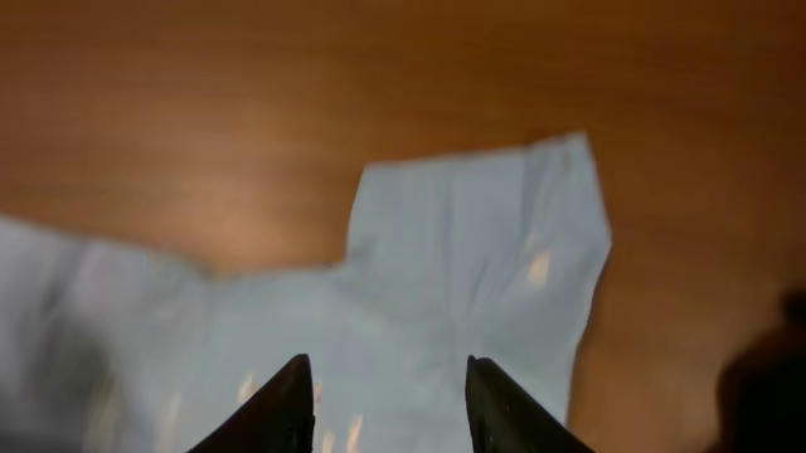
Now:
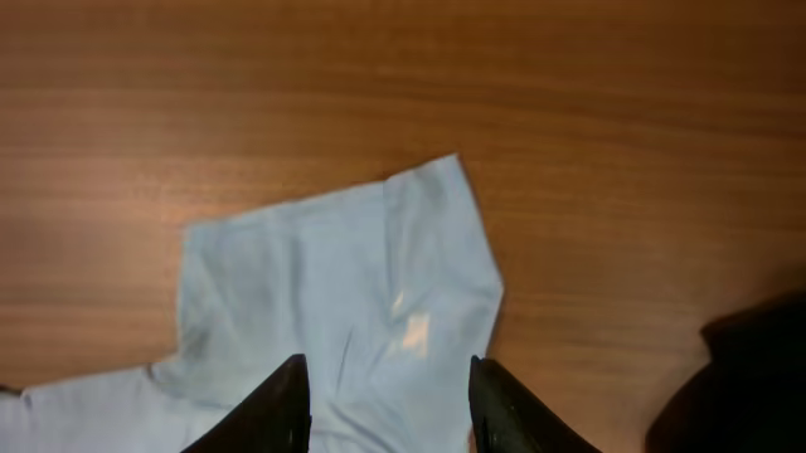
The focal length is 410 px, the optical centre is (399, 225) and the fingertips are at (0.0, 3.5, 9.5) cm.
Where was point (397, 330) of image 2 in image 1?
[524, 263]
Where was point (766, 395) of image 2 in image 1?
out of view
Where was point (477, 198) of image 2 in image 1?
[599, 170]
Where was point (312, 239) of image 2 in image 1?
[463, 188]
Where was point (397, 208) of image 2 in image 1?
[534, 172]
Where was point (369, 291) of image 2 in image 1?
[505, 231]
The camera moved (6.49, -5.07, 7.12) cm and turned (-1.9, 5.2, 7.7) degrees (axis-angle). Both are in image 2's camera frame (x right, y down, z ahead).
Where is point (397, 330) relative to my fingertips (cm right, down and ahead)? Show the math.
Same point in image 1: (524, 263)
Lens distortion: small
Without the rotation = (524, 263) rotated by (1.9, -5.2, -7.7) degrees = (487, 234)
Shift in y = 234 - 330 = -96 px
Pixels from centre = 234 - 225 = 9 px
Depth = (focal length * move down - pixels from centre * move ahead) / shift = (410 * (-5.07) - 9 * 7.12) / (-96) = (-2078.7 - 64.08) / (-96) = -2142.78 / (-96) = 22.3 cm
Right of the camera = (x - centre x) * depth / focal length = (397 - 399) * 22.3 / 410 = -0.1 cm
Down from the camera = (y - centre y) * depth / focal length = (330 - 225) * 22.3 / 410 = 5.7 cm
Offset = (right, down, depth) - fingertips = (-0.1, 5.7, 22.3) - (0.0, 3.5, 9.5) = (-0.1, 2.2, 12.8) cm
Would closing now pinch that exact spot? no
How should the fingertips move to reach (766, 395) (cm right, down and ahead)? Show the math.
Same point in image 1: out of view, so can't triangulate
Depth by eye ~ 20.3 cm
Right of the camera ~ 18.4 cm
Down from the camera ~ 8.6 cm
Offset = (right, down, depth) - fingertips = (18.4, 8.6, 20.3) - (0.0, 3.5, 9.5) = (18.4, 5.1, 10.8) cm
Would closing now pinch that exact spot? no
